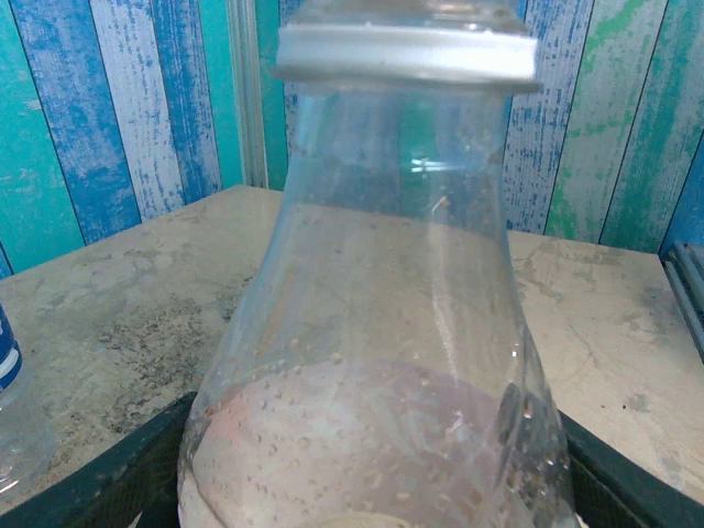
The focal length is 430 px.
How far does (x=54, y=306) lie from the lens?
1.443 ft

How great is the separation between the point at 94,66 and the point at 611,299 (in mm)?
701

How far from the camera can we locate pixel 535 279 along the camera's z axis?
0.509m

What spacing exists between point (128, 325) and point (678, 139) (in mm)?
707

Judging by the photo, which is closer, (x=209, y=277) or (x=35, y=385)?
(x=35, y=385)

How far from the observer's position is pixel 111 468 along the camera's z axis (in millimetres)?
63

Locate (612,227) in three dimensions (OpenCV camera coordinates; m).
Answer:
(0.392, -0.057, 0.646)

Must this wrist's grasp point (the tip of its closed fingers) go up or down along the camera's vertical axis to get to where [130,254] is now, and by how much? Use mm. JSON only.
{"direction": "up", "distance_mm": 46}

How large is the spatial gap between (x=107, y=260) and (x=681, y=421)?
24.00 inches

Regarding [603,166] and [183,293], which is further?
[603,166]

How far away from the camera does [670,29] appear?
52.5cm

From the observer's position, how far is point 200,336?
0.400 m

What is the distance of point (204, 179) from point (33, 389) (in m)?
0.507

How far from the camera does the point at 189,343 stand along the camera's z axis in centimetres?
39.0

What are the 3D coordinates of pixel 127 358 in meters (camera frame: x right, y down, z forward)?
(-0.197, 0.081, 0.371)

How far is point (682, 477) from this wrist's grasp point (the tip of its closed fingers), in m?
0.295

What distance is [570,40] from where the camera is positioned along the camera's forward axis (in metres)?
0.571

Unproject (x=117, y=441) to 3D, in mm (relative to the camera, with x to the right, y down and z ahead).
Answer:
(-163, 122, 292)

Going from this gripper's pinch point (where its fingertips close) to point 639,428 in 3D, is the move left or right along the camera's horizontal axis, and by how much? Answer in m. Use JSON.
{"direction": "right", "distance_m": 0.208}

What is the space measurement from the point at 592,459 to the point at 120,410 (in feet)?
1.110

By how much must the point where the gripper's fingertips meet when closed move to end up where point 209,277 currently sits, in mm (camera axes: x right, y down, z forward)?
(-169, -18, 406)

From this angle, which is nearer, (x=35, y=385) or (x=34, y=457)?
(x=34, y=457)

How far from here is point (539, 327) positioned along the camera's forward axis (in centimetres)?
42.2

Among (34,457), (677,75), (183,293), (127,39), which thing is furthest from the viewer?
(127,39)

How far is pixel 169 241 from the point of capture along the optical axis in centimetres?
59.4

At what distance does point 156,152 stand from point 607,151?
0.675 metres

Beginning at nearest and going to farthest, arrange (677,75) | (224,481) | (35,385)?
(224,481) → (35,385) → (677,75)
